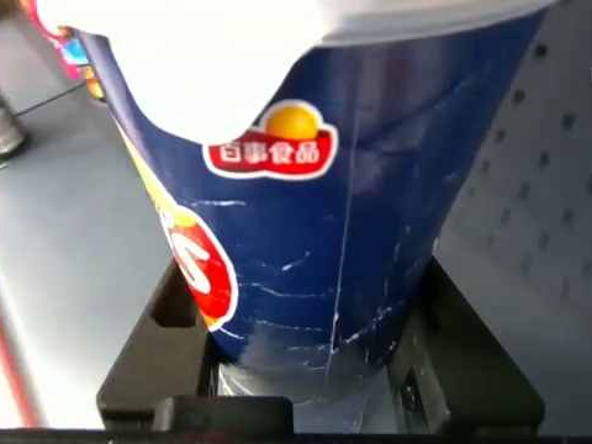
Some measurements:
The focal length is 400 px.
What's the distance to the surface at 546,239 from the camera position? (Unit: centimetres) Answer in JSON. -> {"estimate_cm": 25.6}
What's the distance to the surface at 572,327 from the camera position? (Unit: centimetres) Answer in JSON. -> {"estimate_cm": 25.8}
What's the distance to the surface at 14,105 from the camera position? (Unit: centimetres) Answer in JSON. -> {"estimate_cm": 41.5}
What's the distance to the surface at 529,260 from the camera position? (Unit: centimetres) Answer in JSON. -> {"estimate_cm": 27.2}
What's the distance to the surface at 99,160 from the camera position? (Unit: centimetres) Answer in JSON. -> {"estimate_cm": 35.8}
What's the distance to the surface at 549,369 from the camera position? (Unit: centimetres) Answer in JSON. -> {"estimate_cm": 24.4}
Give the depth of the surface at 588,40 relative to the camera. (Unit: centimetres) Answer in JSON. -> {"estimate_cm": 19.0}
